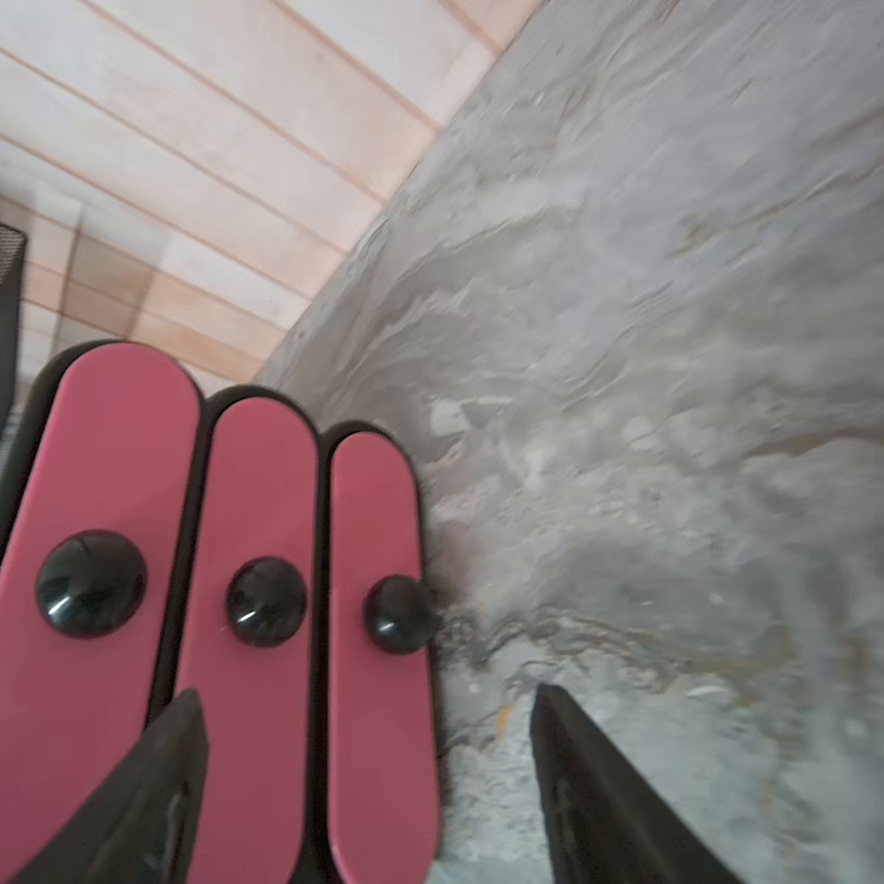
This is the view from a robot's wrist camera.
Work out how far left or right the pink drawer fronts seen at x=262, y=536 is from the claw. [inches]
Left: 1.9 inches

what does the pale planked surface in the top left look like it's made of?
wood

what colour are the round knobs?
black

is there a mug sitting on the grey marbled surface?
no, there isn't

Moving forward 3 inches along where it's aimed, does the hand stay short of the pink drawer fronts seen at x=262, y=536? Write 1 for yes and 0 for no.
1

